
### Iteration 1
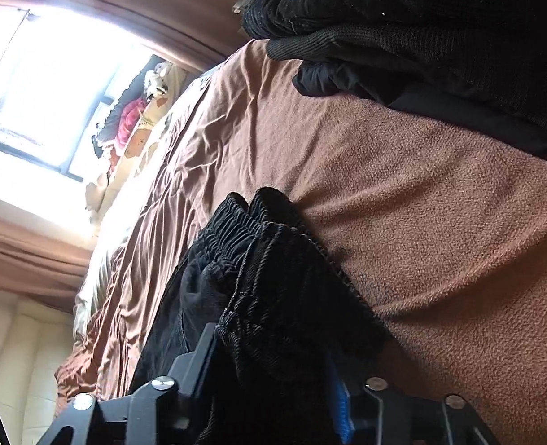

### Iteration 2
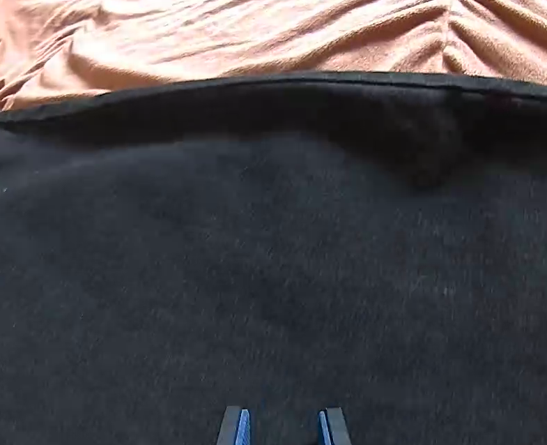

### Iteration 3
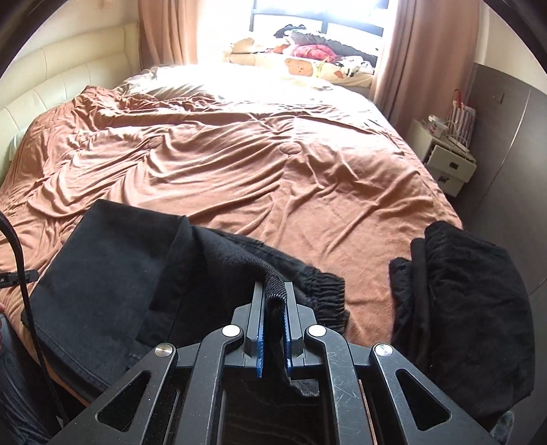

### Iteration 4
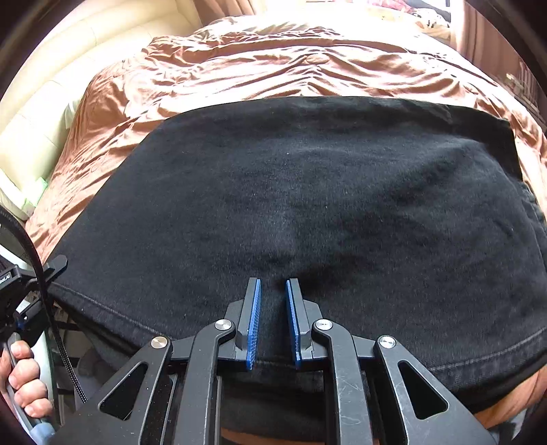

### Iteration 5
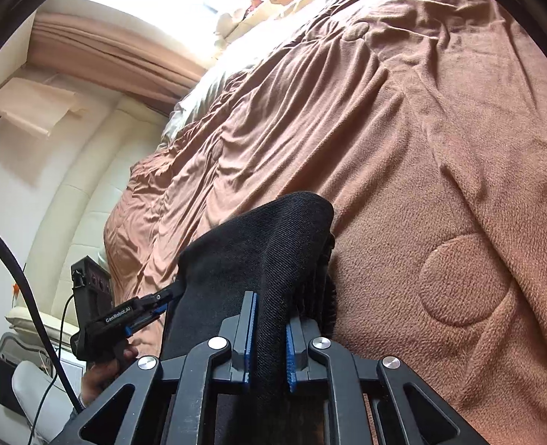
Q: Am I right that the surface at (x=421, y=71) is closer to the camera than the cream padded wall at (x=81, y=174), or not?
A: yes
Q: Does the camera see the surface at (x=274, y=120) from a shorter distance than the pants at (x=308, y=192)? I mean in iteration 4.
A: no
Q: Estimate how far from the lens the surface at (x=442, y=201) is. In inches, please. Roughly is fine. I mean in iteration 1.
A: Roughly 5 inches from the viewpoint.
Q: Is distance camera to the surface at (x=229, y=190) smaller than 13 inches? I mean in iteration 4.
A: yes
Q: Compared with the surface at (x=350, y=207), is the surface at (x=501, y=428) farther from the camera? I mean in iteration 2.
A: no
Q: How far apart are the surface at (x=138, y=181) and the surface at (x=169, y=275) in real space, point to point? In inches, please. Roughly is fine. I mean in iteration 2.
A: 2 inches or so.
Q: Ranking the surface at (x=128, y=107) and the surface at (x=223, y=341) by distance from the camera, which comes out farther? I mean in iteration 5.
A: The surface at (x=128, y=107).
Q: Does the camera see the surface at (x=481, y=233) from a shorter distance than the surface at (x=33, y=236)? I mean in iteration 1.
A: yes
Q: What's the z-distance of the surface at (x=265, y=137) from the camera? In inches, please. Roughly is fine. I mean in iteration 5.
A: Maybe 12 inches.
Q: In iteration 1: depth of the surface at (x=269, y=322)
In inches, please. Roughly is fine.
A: Depth: 4 inches.
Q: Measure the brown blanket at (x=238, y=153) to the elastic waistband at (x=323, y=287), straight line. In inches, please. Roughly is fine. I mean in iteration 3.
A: Somewhere around 14 inches.
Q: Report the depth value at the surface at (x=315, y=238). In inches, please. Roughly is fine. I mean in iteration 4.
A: Close to 5 inches.
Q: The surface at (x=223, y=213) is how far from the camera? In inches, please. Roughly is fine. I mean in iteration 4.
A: Depth: 6 inches.
